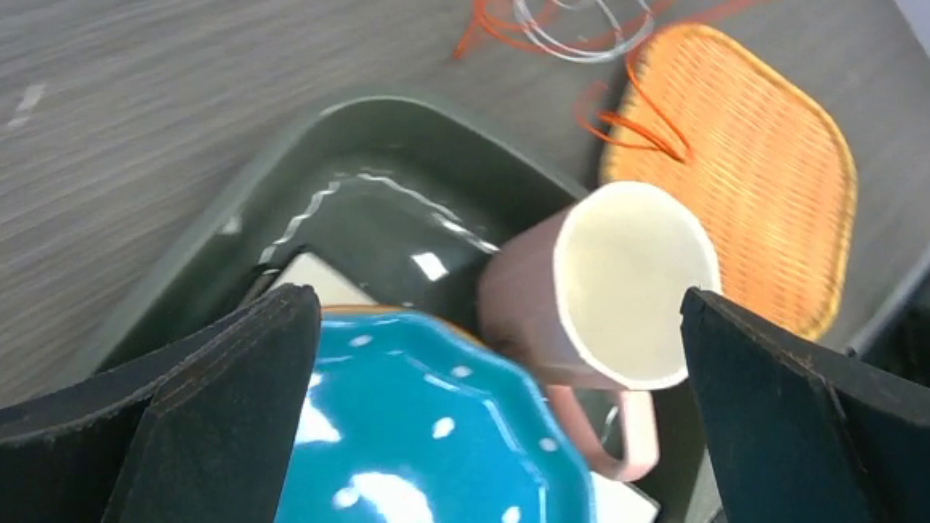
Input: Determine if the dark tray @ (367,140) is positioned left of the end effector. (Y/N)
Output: Y.
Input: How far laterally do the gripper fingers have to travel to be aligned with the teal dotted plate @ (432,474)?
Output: Looks like 2.8cm to the left.
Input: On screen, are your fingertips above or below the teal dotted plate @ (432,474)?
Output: The fingertips appear above the teal dotted plate @ (432,474) in the photo.
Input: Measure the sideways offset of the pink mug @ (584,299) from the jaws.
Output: Probably 3.3cm to the right.
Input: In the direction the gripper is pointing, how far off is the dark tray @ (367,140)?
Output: Estimated 14.5cm.
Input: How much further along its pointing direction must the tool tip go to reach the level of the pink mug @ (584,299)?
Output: The pink mug @ (584,299): 6.0cm.
